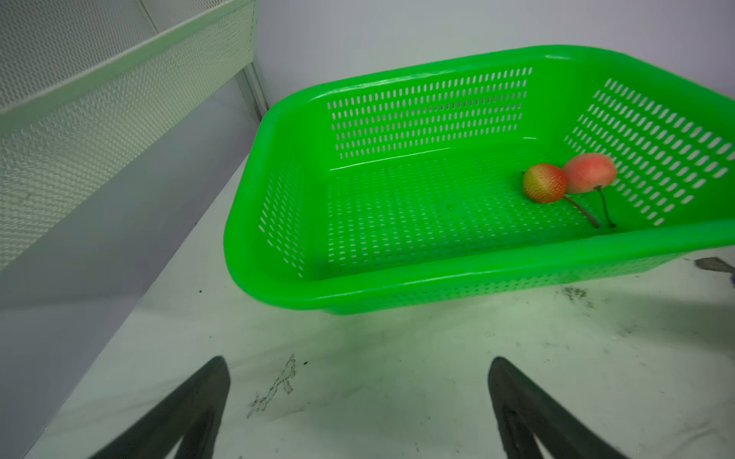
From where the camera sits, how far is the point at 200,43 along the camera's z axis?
0.640ft

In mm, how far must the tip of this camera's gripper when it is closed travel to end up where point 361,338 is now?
129

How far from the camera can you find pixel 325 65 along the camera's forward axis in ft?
1.45

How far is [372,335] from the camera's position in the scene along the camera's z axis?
0.712 feet

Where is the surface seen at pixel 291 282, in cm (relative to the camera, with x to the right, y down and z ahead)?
(-4.0, 3.1, 14.9)

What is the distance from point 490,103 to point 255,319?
1.158ft

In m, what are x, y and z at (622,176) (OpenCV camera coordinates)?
(0.253, -0.045, 0.248)

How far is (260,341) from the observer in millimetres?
228

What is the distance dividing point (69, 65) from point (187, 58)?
0.10m

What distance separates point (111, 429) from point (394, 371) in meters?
0.23

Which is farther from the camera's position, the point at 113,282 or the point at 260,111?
the point at 260,111

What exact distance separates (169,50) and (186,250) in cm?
20.8

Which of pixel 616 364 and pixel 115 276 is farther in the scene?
pixel 115 276

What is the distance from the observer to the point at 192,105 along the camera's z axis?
21.3 centimetres

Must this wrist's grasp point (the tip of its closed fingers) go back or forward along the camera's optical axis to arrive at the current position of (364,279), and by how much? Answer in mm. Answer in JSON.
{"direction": "forward", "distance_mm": 50}

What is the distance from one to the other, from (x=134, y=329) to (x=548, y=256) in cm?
35.3

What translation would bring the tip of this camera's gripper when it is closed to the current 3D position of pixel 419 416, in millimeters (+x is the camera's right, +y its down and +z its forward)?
(41, 72, 84)

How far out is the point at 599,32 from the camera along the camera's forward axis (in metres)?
0.35

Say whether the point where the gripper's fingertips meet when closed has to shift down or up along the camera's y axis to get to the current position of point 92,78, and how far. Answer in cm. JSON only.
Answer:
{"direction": "up", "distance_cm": 12.0}

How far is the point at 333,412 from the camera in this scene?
187 mm

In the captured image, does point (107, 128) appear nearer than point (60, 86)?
No

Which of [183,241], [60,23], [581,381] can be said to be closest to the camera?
[581,381]

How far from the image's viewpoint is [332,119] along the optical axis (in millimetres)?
317

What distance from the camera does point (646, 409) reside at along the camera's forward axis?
0.16 m

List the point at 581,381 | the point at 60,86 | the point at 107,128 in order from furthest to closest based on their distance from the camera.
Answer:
the point at 581,381
the point at 107,128
the point at 60,86

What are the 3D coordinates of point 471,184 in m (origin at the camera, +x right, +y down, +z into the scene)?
(0.130, -0.046, 0.305)

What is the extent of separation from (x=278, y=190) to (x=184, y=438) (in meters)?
0.19
